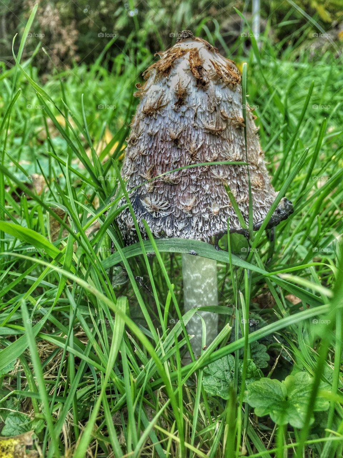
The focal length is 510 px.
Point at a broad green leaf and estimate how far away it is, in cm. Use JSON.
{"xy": [284, 398], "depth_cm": 18.3}
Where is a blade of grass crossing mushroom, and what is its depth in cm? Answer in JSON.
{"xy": [251, 338], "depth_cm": 18.6}
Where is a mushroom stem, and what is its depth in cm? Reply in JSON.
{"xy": [200, 297], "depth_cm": 24.8}
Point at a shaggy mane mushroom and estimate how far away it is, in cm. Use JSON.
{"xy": [194, 137], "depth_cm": 20.9}
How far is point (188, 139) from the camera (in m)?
0.21
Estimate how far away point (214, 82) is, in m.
0.21
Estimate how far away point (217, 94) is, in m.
0.21
